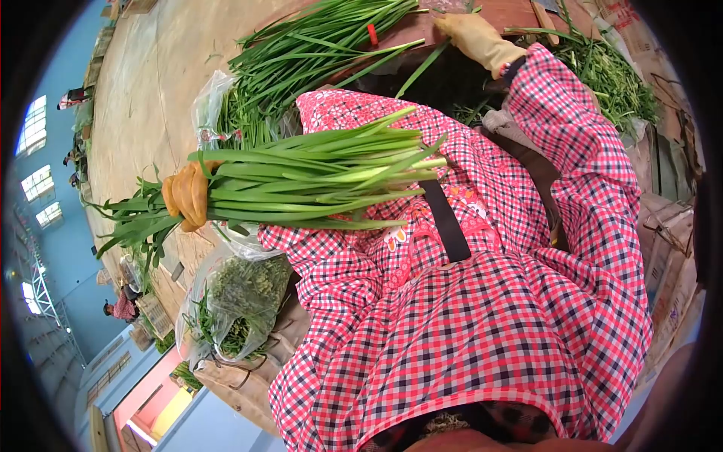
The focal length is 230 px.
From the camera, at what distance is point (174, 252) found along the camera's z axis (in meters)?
1.55

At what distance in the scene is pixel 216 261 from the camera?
0.76m

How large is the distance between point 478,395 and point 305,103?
1.504ft

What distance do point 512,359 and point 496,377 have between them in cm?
1.5

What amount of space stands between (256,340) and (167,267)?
1.94 metres

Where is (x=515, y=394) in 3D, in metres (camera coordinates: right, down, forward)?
(0.082, 0.087, 0.078)

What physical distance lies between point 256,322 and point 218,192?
0.65 meters

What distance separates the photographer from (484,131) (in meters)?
0.53

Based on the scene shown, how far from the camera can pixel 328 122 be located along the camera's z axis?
0.36m

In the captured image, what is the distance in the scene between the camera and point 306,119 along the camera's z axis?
1.241 feet

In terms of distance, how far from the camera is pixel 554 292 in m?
0.14

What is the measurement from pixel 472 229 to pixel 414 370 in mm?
211

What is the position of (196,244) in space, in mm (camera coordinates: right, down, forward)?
(-1173, 94, 1354)

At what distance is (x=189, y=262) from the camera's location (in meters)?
1.51

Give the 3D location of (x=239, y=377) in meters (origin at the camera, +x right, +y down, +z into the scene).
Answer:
(-0.428, 0.517, 0.616)

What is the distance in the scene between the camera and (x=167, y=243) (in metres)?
1.56

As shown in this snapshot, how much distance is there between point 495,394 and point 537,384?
2.9cm

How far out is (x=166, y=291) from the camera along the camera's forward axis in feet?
6.56
